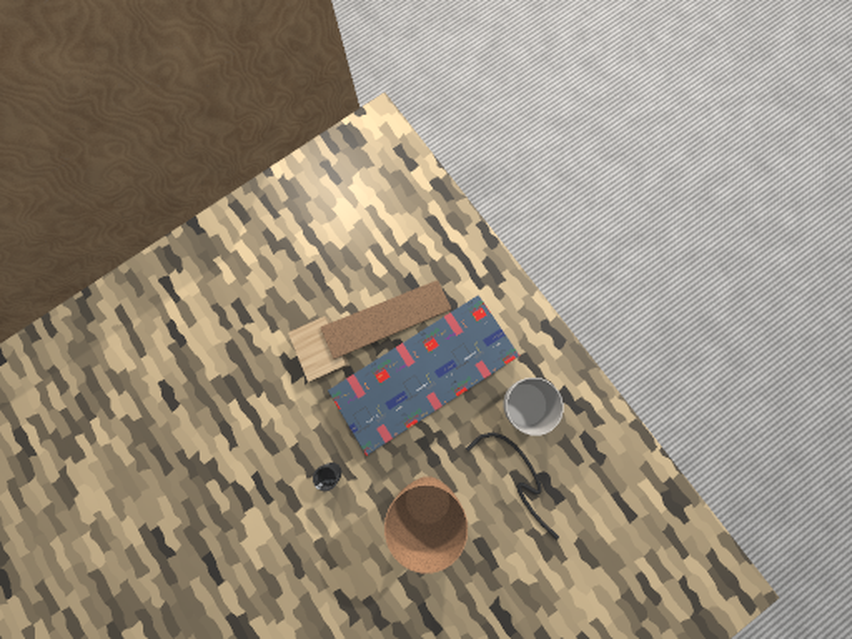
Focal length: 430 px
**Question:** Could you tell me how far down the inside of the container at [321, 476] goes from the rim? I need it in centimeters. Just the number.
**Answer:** 2.5

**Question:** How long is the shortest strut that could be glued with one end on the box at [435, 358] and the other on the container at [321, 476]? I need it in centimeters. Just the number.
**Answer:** 3.9

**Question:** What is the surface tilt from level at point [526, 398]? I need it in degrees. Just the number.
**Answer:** 0

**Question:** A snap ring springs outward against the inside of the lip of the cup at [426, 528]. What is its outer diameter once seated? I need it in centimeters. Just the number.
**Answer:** 8.1

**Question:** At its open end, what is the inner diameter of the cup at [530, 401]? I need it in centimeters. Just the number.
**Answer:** 6.4

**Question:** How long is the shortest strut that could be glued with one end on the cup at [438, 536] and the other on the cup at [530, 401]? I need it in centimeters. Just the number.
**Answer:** 10.2

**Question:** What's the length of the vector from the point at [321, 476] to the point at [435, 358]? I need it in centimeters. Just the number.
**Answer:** 20.5

